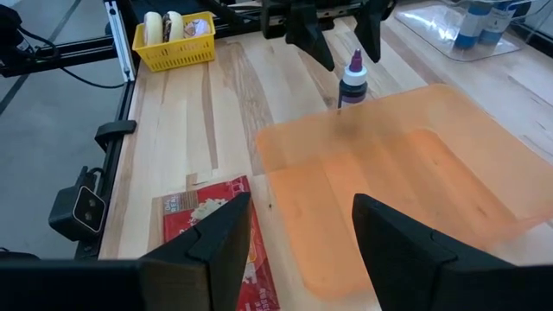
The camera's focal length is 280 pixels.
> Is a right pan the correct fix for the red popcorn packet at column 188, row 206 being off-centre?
no
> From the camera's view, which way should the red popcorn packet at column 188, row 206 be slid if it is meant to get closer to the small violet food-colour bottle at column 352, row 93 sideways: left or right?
right
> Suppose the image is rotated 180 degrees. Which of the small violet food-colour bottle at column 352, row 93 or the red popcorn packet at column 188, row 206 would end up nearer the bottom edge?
the small violet food-colour bottle
